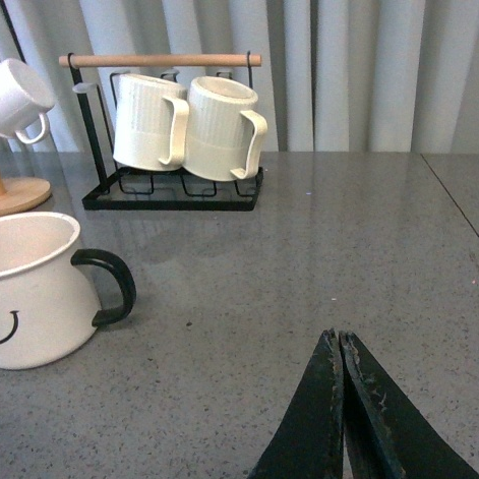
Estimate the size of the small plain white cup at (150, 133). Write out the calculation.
Physical size ≈ 10.1 cm
Opposite edges: (148, 170), (154, 78)
Size in pixels = √((154 - 148)² + (170 - 78)²) = 92 px
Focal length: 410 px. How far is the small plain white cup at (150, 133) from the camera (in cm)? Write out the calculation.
Depth = focal length · physical size / size in pixels = 410 · 10.1 / 92 = 45.0 cm
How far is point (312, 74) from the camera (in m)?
0.685
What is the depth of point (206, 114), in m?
0.424
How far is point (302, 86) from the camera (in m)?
0.679
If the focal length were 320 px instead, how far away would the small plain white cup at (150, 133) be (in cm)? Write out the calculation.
Depth = focal length · physical size / size in pixels = 320 · 10.1 / 92 = 35.1 cm
